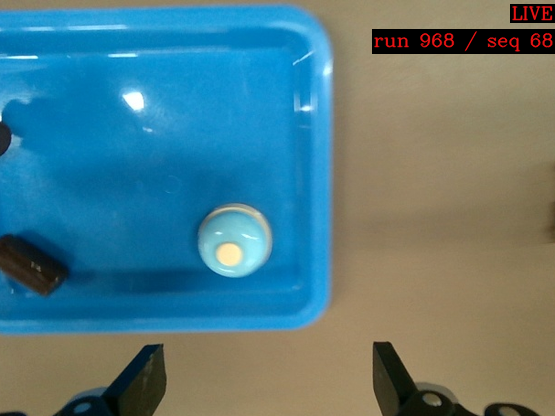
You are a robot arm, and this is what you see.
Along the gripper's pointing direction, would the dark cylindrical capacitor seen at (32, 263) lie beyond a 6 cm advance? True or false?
true
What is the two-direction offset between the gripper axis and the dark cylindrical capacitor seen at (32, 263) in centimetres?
left by 22 cm, up by 0 cm
